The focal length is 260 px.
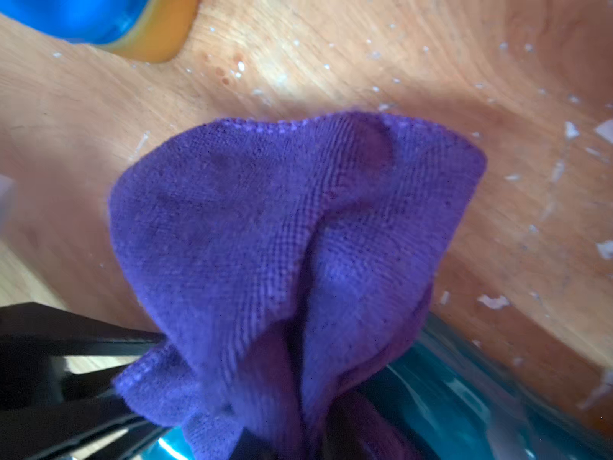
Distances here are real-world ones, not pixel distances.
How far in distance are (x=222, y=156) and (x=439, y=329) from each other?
119mm

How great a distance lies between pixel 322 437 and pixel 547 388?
4.48 inches

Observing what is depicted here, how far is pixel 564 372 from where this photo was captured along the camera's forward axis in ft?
0.380

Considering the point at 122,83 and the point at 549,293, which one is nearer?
the point at 549,293

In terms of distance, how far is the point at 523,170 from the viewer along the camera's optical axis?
110mm

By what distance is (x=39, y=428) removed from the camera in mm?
89

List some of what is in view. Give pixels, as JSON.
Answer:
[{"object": "cloth", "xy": [287, 238]}]

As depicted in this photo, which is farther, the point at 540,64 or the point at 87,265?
the point at 87,265

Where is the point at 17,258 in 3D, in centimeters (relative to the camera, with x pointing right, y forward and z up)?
(-21.6, 18.6, -2.0)

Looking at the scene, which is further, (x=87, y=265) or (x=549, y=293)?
(x=87, y=265)

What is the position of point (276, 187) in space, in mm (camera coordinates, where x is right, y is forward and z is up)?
(-10, 85, 13)

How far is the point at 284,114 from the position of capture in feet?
0.421

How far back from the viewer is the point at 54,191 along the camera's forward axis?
16.8 centimetres

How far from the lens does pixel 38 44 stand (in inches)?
6.15

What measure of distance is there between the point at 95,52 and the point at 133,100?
1.44 inches

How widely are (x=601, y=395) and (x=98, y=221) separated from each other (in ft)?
0.899

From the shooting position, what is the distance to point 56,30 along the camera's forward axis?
0.307 ft

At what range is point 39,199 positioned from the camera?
0.172 meters
